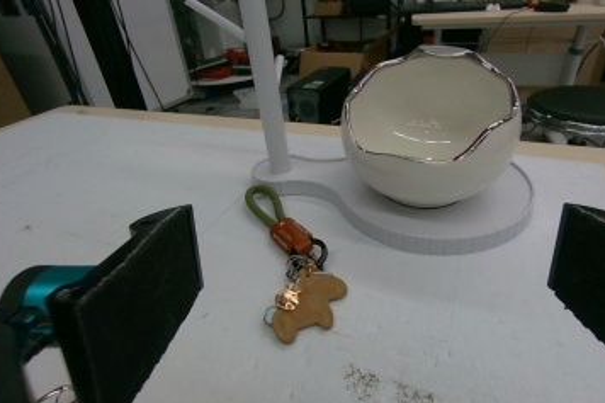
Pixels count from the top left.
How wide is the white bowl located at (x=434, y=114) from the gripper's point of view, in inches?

Probably around 4.9 inches.

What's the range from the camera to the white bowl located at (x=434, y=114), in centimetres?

It's about 32.9 centimetres away.

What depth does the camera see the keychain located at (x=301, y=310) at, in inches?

It's roughly 9.0 inches from the lens.

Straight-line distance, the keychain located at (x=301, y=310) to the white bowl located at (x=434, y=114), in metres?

roughly 0.207 metres

